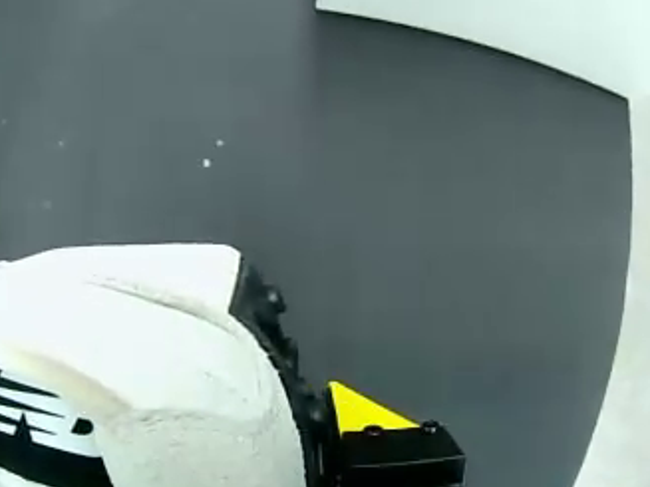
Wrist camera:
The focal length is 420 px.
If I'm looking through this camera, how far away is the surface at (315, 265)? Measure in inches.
About 10.2 in

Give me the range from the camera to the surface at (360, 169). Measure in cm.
About 26.3 cm

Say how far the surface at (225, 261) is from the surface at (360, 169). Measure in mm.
About 158 mm

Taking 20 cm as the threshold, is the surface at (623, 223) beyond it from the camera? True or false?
True

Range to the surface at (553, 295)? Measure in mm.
About 296 mm

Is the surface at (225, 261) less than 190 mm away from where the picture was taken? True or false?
True

